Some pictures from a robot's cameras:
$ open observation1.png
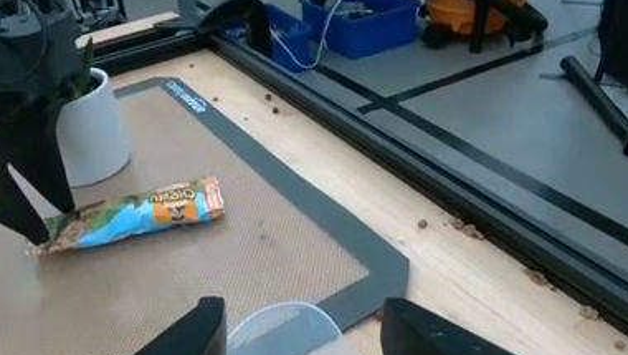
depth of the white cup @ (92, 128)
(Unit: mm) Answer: ~412 millimetres
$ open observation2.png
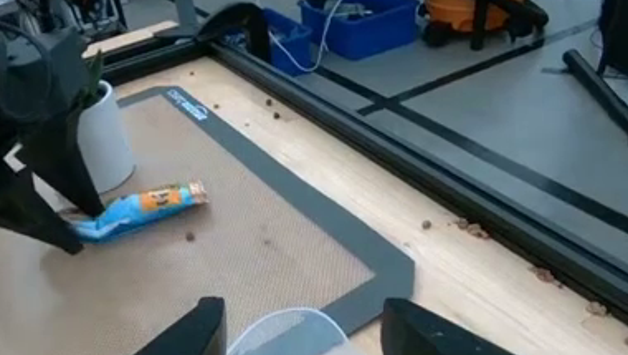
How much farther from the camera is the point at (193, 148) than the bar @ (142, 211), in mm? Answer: ~104 millimetres
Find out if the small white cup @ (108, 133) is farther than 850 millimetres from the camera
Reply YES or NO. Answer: NO
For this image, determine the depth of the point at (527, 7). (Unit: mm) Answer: ~2745 millimetres
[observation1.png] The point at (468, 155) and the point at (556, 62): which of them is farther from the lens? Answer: the point at (556, 62)
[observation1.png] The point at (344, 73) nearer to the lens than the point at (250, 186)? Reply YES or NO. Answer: NO
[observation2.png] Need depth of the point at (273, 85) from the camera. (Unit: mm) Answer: ~560 millimetres
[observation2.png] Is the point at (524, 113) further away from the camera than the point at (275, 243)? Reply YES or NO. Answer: YES
